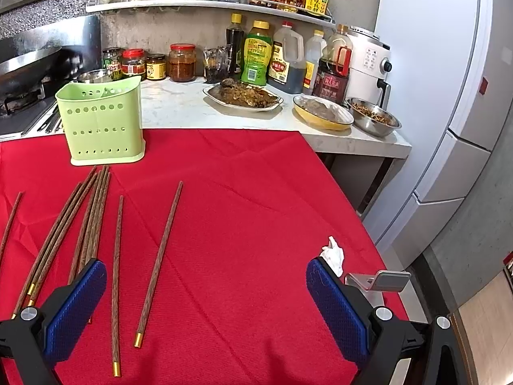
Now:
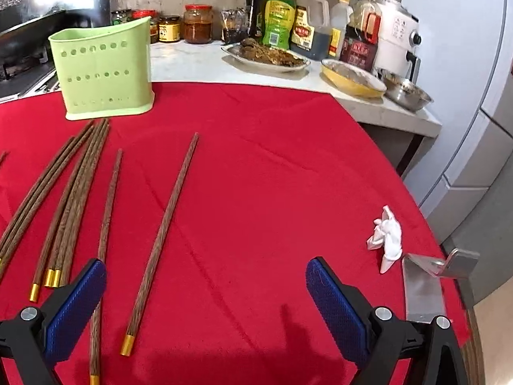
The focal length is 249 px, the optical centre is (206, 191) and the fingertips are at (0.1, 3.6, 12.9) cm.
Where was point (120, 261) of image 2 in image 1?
[128, 287]
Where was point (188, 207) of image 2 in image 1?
[177, 244]
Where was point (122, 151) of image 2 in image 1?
[123, 197]
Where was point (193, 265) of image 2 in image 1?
[183, 291]
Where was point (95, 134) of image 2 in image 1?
[99, 181]
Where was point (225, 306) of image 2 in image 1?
[210, 323]
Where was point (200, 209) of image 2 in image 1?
[185, 245]
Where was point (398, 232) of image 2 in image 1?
[339, 257]
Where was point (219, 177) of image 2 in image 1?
[199, 219]
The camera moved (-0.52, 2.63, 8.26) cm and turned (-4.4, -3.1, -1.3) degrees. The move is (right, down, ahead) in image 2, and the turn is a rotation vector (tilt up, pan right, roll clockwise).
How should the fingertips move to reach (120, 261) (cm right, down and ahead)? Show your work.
Same point in image 1: (128, 287)
Lens distortion: too large to triangulate
Estimated depth ≈ 18.8 cm
Right of the camera ≈ -6.9 cm
Down from the camera ≈ 5.6 cm
Offset = (right, down, depth) − fingertips = (-6.9, 5.6, 18.8) − (0.1, 3.6, 12.9) = (-7.0, 2.0, 5.9) cm
Would closing now pinch that exact spot? no
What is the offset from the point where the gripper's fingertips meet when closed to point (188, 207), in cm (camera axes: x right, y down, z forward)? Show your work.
Same point in image 1: (177, 244)
Lens distortion: small
Corrected for the turn = (177, 244) rotated by (4.4, 3.1, 1.3) degrees = (190, 224)
Parallax in y = 224 − 207 = 17 px
Pixels from centre = 224 − 191 = 33 px
Depth = (focal length × move down − pixels from centre × move ahead) ÷ parallax = (249 × 2.63 − 33 × 8.26) ÷ 17 = (654.87 − 272.58) ÷ 17 = 382.29 ÷ 17 = 22.5 cm
Right of the camera = (x − centre x) × depth ÷ focal length = (188 − 206) × 22.5 ÷ 249 = -1.6 cm
Down from the camera = (y − centre y) × depth ÷ focal length = (207 − 191) × 22.5 ÷ 249 = 1.4 cm
Offset = (right, down, depth) − fingertips = (-1.6, 1.4, 22.5) − (0.1, 3.6, 12.9) = (-1.7, -2.2, 9.6) cm
Would closing now pinch that exact spot? no
